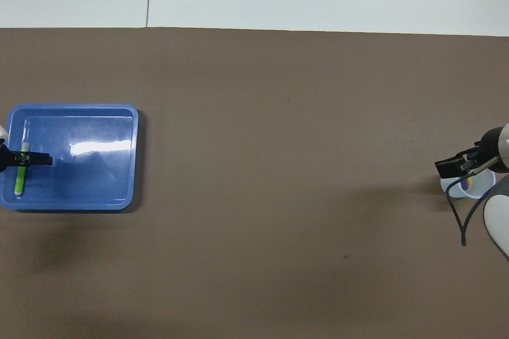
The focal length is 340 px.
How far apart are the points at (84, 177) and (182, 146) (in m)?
0.256
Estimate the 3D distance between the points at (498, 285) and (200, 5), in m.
1.079
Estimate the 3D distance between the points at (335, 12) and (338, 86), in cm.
21.4
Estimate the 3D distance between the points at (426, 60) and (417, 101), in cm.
12.0
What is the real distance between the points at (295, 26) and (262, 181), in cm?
43.7
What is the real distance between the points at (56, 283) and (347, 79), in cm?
89.8
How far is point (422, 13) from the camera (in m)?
0.945
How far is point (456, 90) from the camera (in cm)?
92.3
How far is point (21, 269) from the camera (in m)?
0.830
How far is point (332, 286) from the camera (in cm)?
84.1
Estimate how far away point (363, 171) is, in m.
0.885
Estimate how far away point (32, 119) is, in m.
0.889
